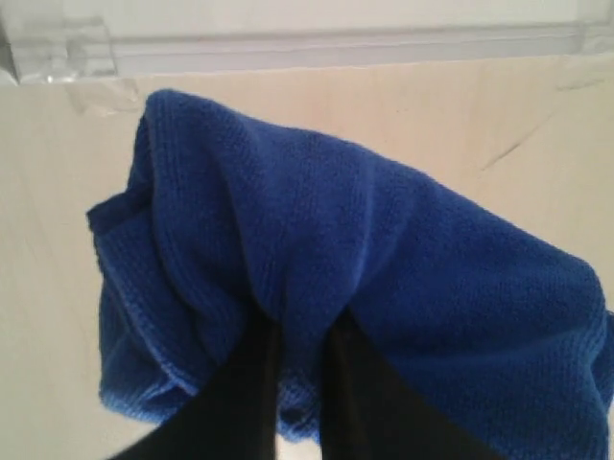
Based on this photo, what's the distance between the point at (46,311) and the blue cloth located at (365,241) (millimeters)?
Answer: 223
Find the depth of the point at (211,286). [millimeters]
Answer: 99
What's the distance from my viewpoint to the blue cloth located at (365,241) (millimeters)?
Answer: 102
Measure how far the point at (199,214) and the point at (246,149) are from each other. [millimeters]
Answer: 18
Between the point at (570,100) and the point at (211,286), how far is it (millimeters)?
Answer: 250
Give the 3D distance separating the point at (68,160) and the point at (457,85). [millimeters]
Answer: 197
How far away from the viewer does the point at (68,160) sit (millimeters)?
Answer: 225
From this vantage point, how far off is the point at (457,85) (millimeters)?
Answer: 249
